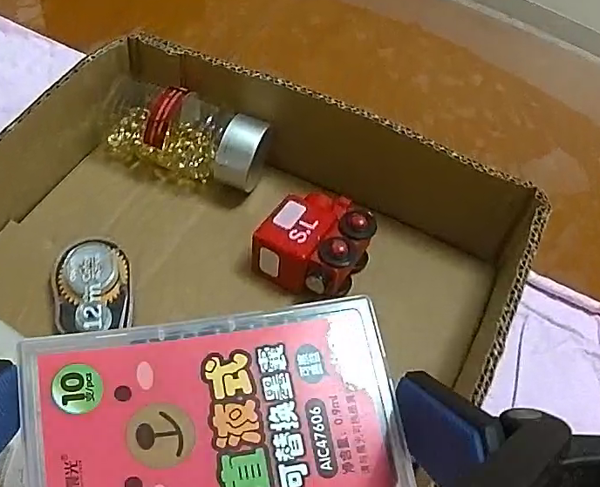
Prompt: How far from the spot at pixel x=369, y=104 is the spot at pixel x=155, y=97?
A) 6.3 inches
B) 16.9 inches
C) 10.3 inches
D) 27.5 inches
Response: A)

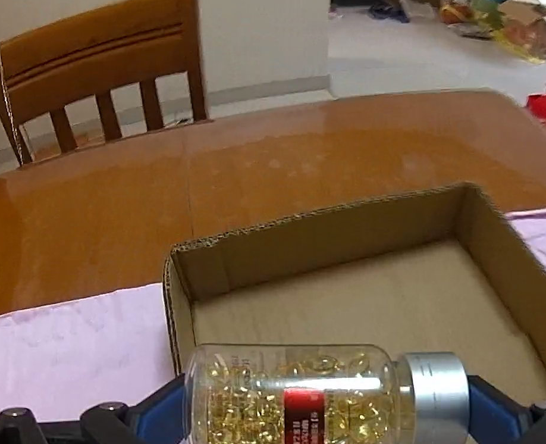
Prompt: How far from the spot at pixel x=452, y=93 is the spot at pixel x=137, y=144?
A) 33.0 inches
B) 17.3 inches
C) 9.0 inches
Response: B)

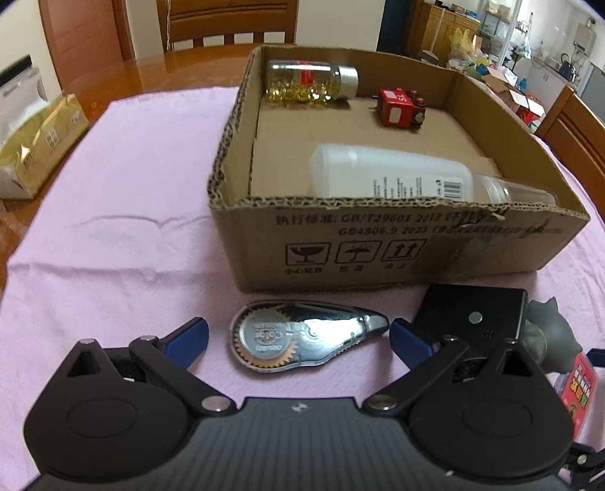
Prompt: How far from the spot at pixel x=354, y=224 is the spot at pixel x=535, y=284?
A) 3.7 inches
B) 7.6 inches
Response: B)

